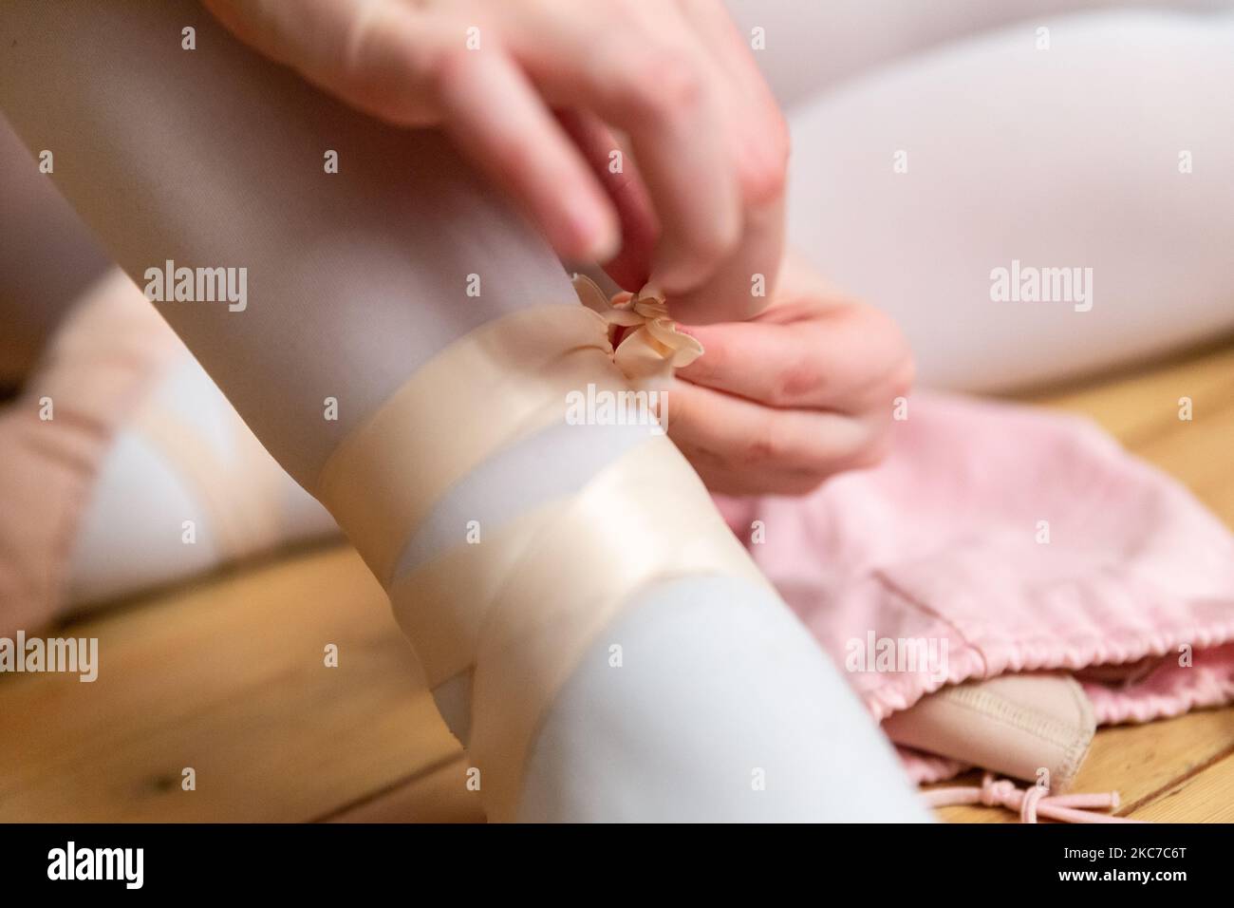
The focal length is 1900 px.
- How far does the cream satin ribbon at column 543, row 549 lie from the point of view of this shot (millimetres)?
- 391 mm
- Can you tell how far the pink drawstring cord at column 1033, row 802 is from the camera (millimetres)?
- 490 mm
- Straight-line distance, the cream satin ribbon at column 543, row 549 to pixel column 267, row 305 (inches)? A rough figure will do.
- 3 in
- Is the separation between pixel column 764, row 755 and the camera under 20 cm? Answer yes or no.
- No
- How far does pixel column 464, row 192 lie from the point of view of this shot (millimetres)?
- 413 mm
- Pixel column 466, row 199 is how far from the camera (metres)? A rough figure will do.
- 0.41 m
